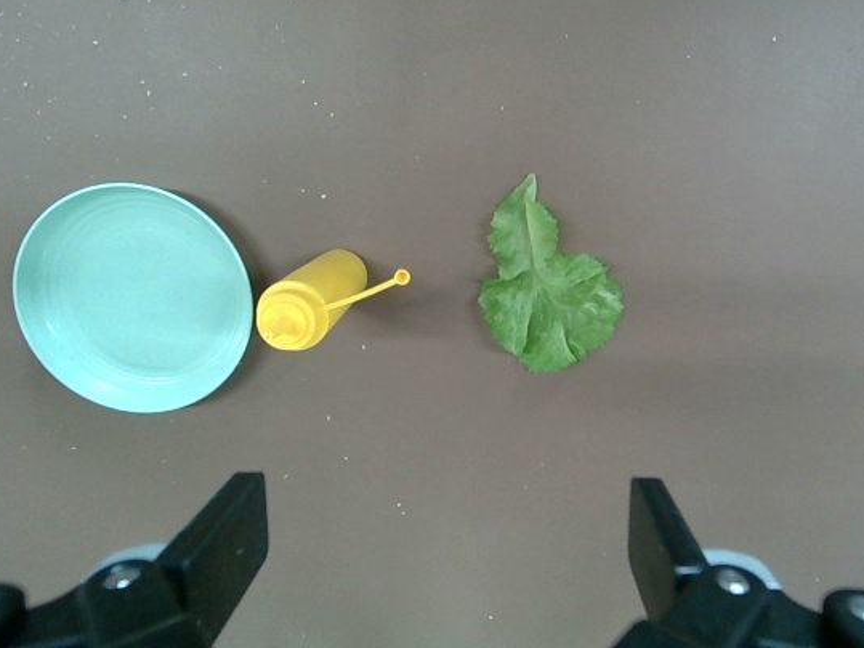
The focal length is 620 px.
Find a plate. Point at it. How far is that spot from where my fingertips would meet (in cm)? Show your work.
Where the fingertips would meet: at (453, 491), depth ≈ 16.4 cm
Plate: at (132, 291), depth ≈ 53.4 cm
Forward = object depth - fingertip depth = 53.4 - 16.4 = 37.0 cm
Right of the fingertips ≈ -30.3 cm
Down from the fingertips ≈ -3.8 cm
Straight-line distance = sqrt(forward^2 + right^2 + down^2) = sqrt(37.0^2 + (-30.3)^2 + (-3.8)^2) = 48.0 cm
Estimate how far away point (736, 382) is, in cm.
56.4
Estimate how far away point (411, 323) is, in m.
0.55
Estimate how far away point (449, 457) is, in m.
0.57
